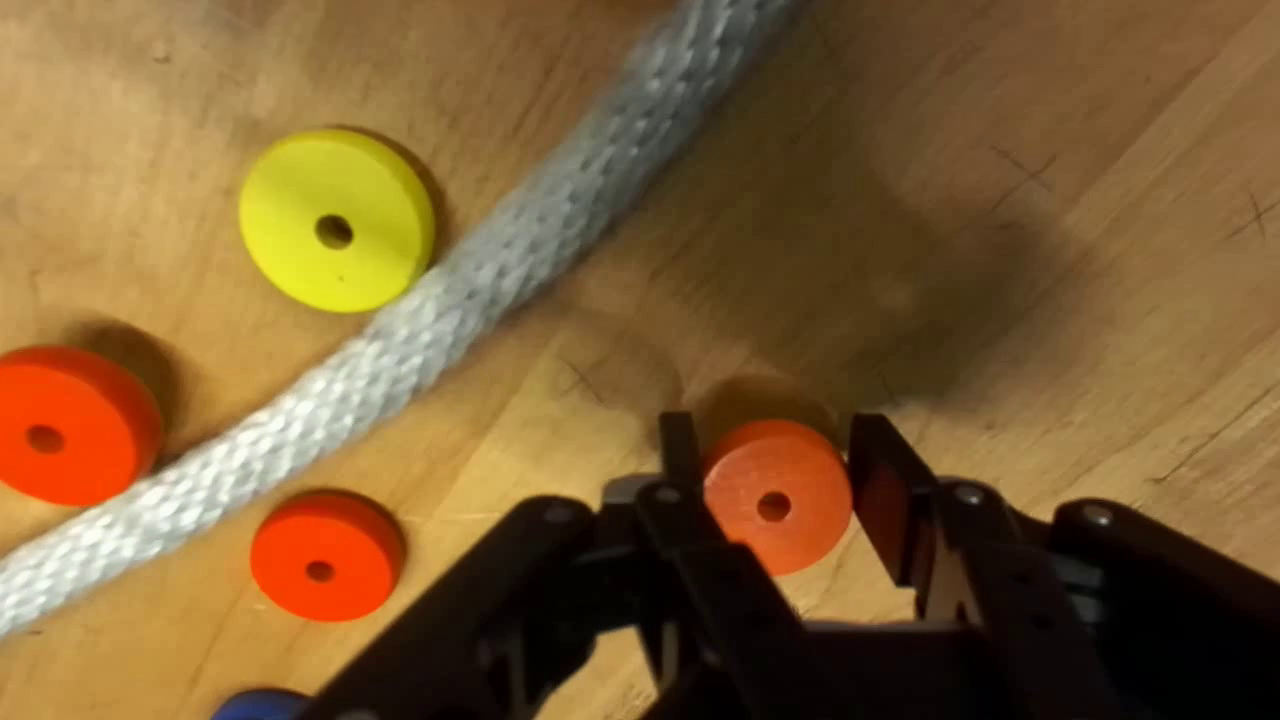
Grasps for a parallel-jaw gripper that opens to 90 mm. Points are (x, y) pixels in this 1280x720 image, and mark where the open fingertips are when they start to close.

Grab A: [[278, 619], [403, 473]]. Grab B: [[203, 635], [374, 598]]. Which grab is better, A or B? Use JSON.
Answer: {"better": "A", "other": "finger_hits_object"}

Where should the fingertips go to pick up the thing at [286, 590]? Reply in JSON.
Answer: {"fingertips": [[245, 570], [428, 531]]}

